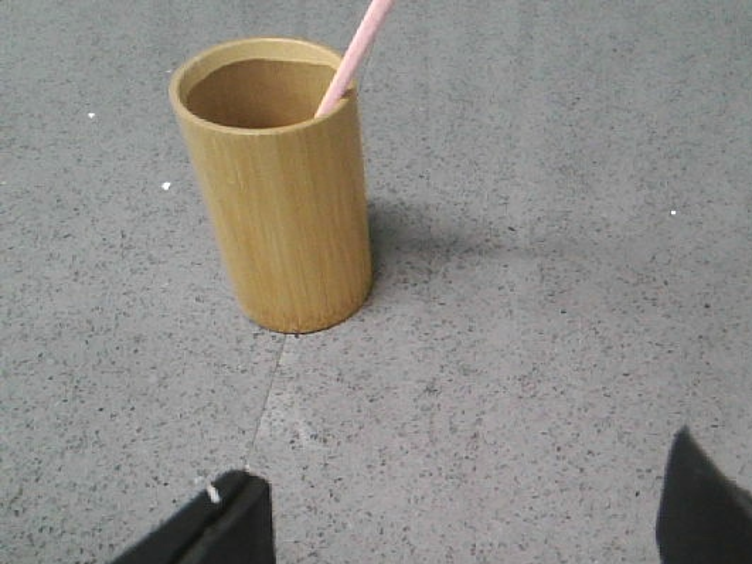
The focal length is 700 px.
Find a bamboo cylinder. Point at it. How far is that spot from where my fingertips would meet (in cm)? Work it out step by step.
Where the fingertips would meet: at (466, 515), depth ≈ 11.7 cm
Bamboo cylinder: at (281, 173), depth ≈ 30.7 cm
Forward = object depth − fingertip depth = 30.7 − 11.7 = 19.0 cm
Right of the fingertips ≈ -7.7 cm
Down from the fingertips ≈ -9.8 cm
Straight-line distance = √(forward² + right² + down²) = √(19.0² + (-7.7)² + (-9.8)²) = 22.7 cm
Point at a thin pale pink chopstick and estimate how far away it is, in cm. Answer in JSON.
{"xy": [342, 77], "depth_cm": 30.2}
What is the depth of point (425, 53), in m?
0.589
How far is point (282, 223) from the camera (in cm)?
32.8
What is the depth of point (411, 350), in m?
0.383
